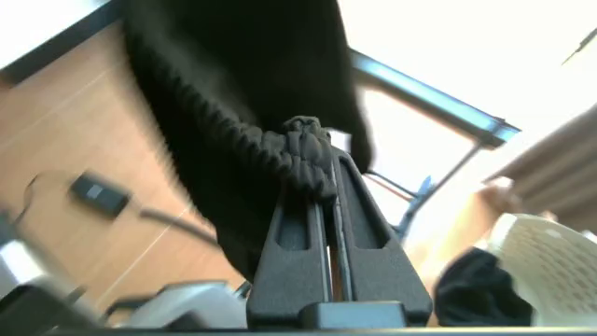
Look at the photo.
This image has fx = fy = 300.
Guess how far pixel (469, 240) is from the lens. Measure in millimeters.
Measured from the camera, pixel (469, 240) is 1110 mm away.
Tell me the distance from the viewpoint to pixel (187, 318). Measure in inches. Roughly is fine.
In this image, the depth of pixel (187, 318) is roughly 28 in.
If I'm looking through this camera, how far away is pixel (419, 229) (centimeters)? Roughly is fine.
In this image, the depth of pixel (419, 229) is roughly 113 cm.
